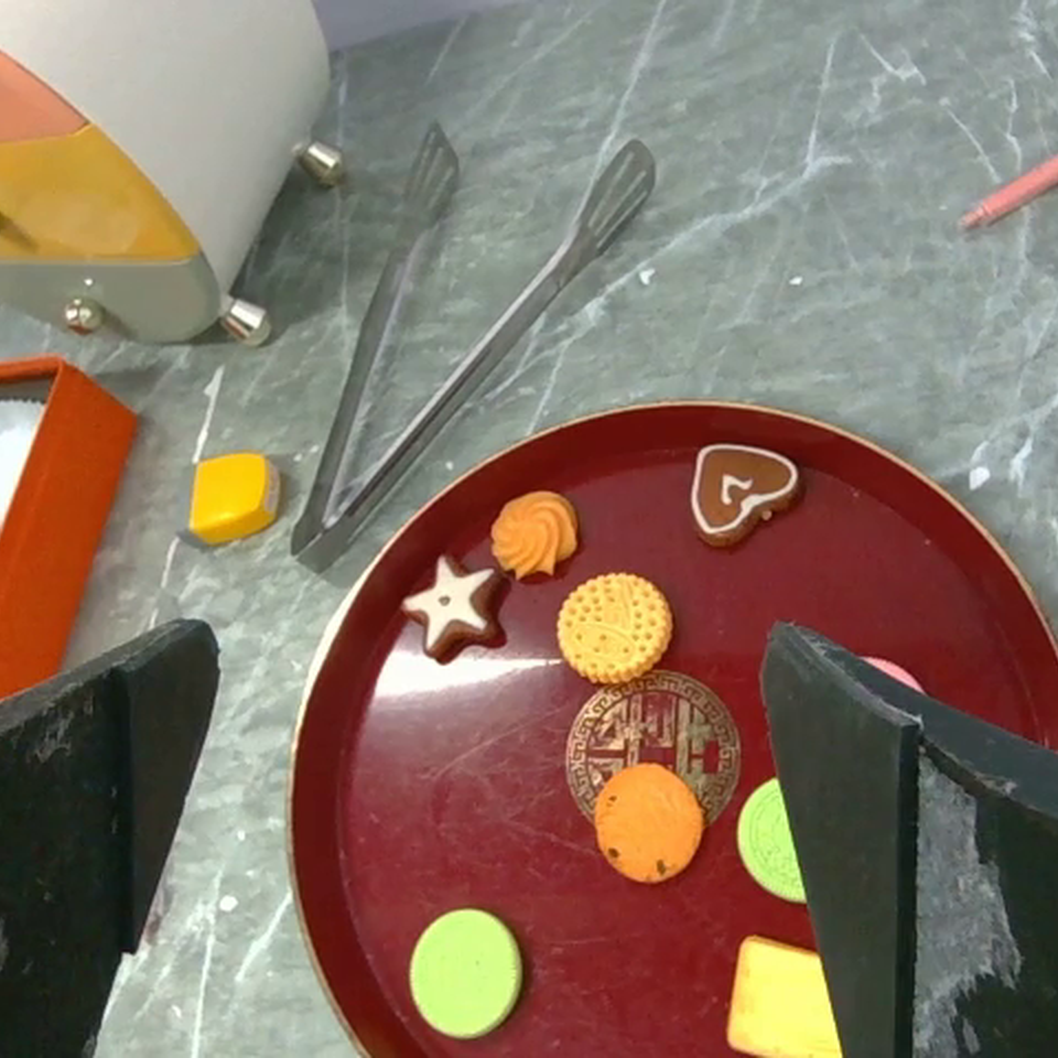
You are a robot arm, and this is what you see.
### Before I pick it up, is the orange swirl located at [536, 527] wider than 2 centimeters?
yes

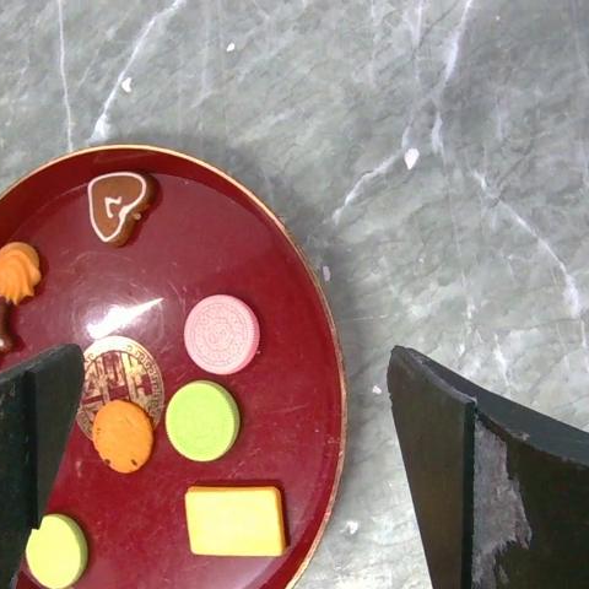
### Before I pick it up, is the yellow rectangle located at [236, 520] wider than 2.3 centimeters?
yes

